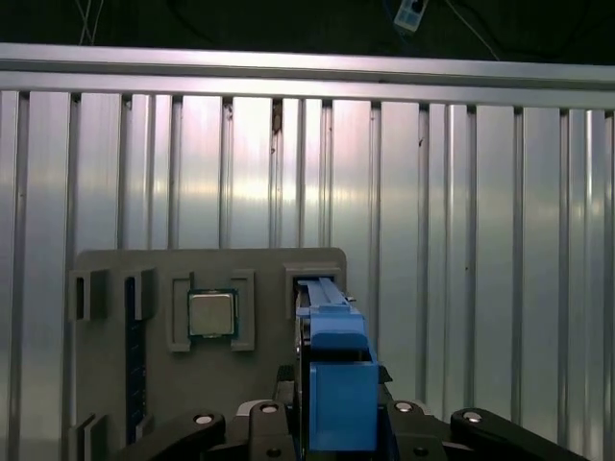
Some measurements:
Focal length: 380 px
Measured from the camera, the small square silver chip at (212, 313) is 28.0cm away.
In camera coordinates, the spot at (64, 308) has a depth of 29.6cm.
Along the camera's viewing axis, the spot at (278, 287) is 29.4cm out.
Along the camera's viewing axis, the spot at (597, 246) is 31.7cm out.
